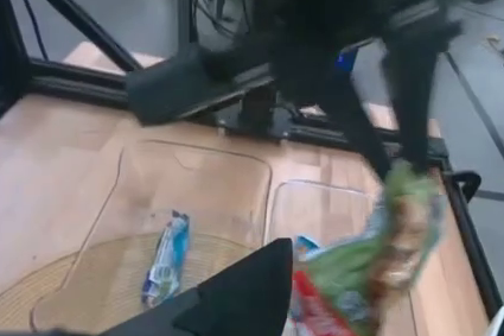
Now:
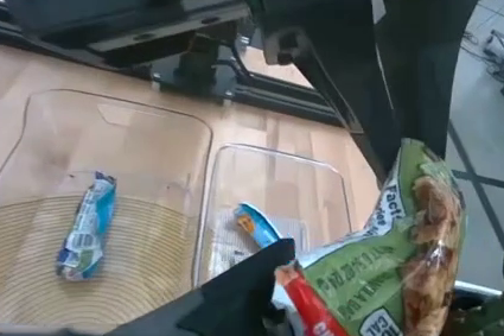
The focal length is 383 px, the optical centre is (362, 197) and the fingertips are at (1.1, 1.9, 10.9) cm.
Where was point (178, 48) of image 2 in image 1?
[237, 101]
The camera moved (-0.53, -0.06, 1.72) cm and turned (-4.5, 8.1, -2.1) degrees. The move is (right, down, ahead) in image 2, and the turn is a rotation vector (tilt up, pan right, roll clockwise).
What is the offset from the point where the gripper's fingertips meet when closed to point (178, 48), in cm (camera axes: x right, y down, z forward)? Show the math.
Match in image 1: (237, 101)
Lens distortion: small
With the camera's turn undone = (237, 101) rotated by (4.5, -8.1, 2.1) degrees = (174, 55)
Parallax in y = 55 - 48 = 7 px, too small to triangulate
Depth by eye ≈ 14.2 cm
Right of the camera = (x - centre x) * depth / focal length = (178 - 362) * 14.2 / 383 = -6.8 cm
Down from the camera = (y - centre y) * depth / focal length = (48 - 197) * 14.2 / 383 = -5.5 cm
From the fingertips = (right, down, depth) - fingertips = (-6.8, -5.5, 14.2) - (1.1, 1.9, 10.9) = (-7.9, -7.4, 3.3) cm
Between the fingers? no
